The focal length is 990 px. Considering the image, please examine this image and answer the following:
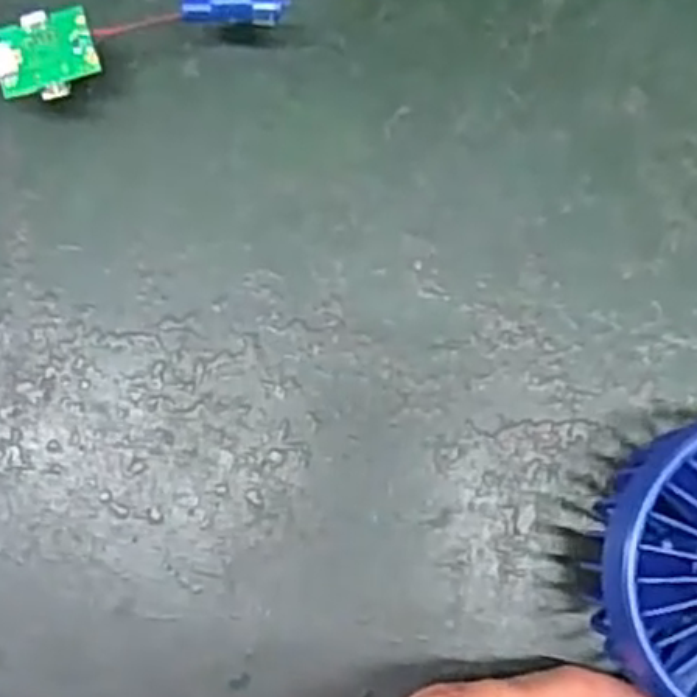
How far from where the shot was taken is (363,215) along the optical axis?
328mm

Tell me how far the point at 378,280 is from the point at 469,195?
0.126ft

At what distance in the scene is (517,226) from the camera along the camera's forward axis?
0.33 metres

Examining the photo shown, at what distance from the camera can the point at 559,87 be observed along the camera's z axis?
0.34 meters

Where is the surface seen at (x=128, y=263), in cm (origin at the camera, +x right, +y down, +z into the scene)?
(-7.2, -2.7, 32.2)

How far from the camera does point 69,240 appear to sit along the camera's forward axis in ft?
1.05

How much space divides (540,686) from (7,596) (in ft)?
0.55

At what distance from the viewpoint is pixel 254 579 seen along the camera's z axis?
310 millimetres

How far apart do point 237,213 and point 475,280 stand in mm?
78

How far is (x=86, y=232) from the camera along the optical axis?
0.32 metres

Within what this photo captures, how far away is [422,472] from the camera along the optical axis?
317mm

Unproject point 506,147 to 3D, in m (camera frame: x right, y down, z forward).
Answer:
(0.048, -0.061, 0.332)

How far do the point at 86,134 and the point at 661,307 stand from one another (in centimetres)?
19.1

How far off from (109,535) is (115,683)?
4.9 cm

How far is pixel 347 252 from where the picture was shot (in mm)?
326

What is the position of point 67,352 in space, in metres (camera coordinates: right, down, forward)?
(-0.092, 0.001, 0.317)

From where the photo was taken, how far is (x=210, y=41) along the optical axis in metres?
0.33

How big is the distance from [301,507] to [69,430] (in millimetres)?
79
